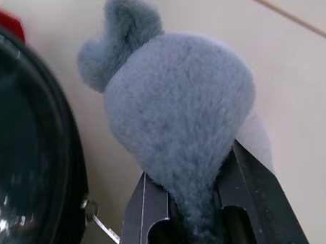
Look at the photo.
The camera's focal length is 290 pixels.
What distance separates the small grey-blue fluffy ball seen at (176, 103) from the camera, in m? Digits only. 0.071
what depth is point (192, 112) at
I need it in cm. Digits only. 7.0
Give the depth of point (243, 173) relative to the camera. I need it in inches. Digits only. 2.6
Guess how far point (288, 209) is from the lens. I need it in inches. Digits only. 2.4
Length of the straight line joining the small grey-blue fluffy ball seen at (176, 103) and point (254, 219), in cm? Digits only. 3.2
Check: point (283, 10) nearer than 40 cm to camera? yes
